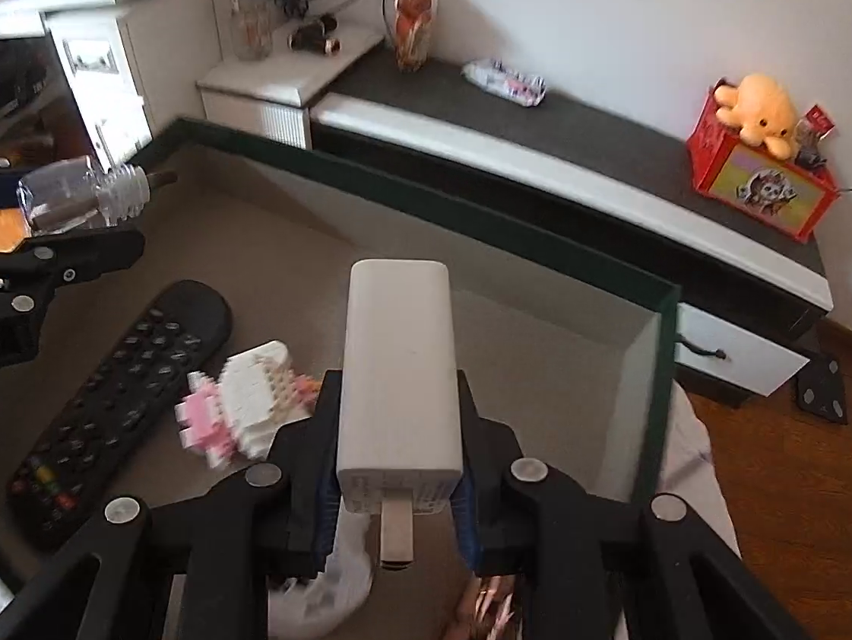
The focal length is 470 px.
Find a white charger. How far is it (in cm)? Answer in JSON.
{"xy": [397, 446], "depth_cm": 7.8}
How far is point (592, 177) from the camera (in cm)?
80.9
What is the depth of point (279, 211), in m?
0.26
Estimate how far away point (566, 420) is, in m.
0.19
